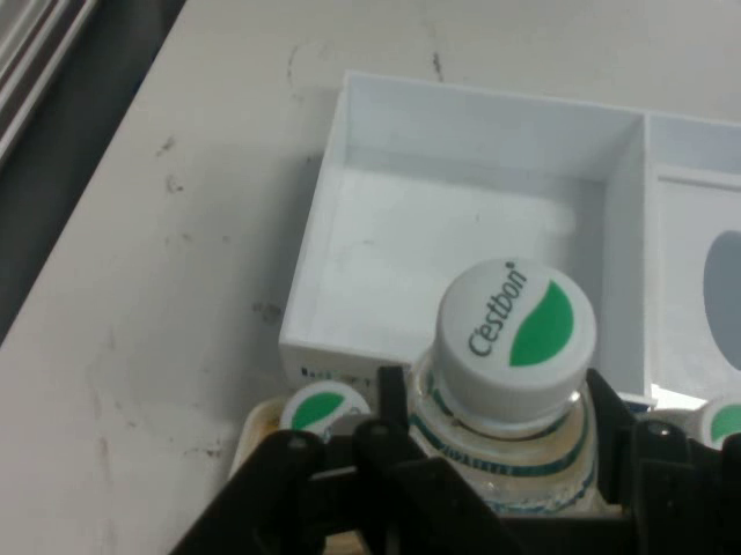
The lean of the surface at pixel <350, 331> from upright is 89 deg.
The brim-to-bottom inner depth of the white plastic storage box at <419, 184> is 7.5 centimetres.
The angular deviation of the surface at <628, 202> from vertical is 1 deg.
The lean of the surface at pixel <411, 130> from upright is 1 deg.
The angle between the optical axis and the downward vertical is 27 deg.
